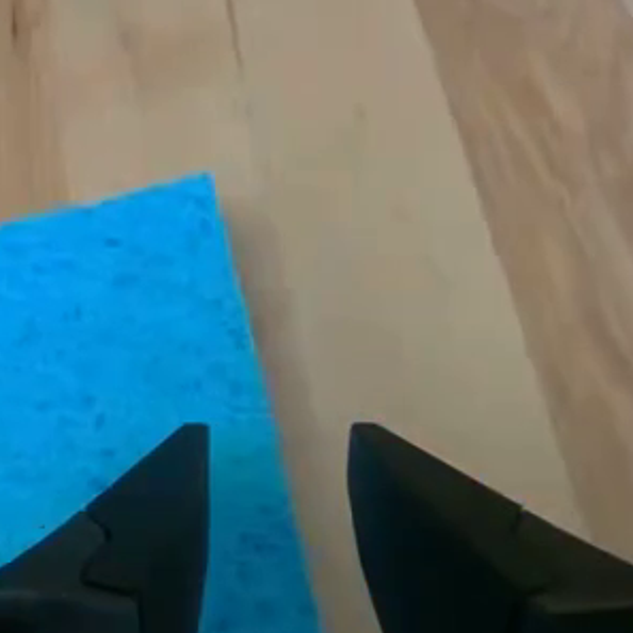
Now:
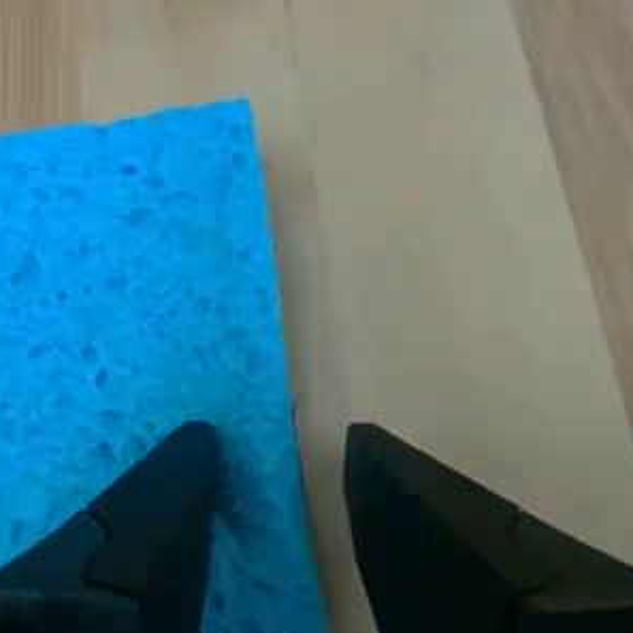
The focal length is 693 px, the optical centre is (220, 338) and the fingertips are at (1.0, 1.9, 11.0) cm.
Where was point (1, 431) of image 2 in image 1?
[13, 477]
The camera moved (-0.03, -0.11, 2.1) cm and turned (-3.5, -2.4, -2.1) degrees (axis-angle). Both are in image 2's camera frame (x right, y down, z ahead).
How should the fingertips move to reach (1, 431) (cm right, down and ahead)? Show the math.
In image 1: (13, 477)
Lens distortion: small
With the camera's turn undone = (13, 477) rotated by (3.5, 2.4, 2.1) degrees = (42, 425)
Parallax in x = 42 - 1 = 41 px
Pixels from centre = 42 - 220 = -178 px
Depth = (focal length * move right - pixels from centre * move ahead) / parallax = (693 * (-0.03) - (-178) * 2.1) / 41 = (-20.79 - (-373.8)) / 41 = 353.01 / 41 = 8.6 cm
Right of the camera = (x - centre x) * depth / focal length = (1 - 220) * 8.6 / 693 = -2.7 cm
Down from the camera = (y - centre y) * depth / focal length = (431 - 338) * 8.6 / 693 = 1.2 cm
Offset = (right, down, depth) - fingertips = (-2.7, 1.2, 8.6) - (1.0, 1.9, 11.0) = (-3.7, -0.7, -2.4) cm
Between the fingers? maybe
